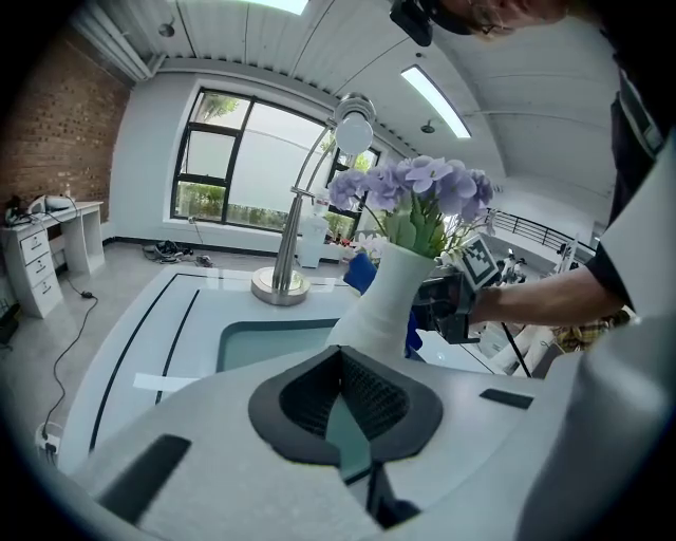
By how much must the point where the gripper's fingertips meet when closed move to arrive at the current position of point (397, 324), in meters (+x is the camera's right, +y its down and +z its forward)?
(0.056, 0.007, 0.054)

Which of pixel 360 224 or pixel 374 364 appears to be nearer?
pixel 374 364

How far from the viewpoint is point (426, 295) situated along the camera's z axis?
0.675 feet

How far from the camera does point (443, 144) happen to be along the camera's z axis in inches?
88.93

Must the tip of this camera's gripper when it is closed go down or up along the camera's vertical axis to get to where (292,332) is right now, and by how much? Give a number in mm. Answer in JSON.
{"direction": "down", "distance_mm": 63}

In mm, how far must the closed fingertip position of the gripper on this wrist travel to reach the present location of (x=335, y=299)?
338

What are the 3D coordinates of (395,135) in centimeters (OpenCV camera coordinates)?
(116.1, -274.9, 259.9)

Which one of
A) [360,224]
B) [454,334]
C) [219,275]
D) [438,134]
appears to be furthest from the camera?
[360,224]

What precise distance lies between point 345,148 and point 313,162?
10.181ft

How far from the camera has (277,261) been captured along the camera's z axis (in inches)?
14.59

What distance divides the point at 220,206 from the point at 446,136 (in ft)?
13.380

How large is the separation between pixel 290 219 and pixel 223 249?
267.6 cm

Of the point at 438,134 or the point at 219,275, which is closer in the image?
the point at 219,275

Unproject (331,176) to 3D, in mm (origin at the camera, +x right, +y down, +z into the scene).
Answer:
(-148, -1823, 2867)

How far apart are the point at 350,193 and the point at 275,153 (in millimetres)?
3081

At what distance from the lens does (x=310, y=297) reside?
1.373ft

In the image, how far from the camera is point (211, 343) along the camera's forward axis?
195 mm

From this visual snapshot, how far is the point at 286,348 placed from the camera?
0.243m

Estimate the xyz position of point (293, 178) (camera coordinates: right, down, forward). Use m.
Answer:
(-0.824, -1.666, 2.601)

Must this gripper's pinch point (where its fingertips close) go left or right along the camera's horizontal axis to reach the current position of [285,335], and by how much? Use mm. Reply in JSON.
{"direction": "left", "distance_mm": 104}

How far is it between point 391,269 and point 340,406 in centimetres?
18.6

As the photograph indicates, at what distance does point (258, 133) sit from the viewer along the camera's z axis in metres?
2.008

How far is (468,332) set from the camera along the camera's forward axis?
20.0cm

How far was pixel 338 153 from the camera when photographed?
106.58 inches

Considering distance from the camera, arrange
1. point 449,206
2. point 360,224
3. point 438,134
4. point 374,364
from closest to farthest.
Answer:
1. point 374,364
2. point 449,206
3. point 438,134
4. point 360,224

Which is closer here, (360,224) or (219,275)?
(219,275)

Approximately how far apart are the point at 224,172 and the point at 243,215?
78.4cm
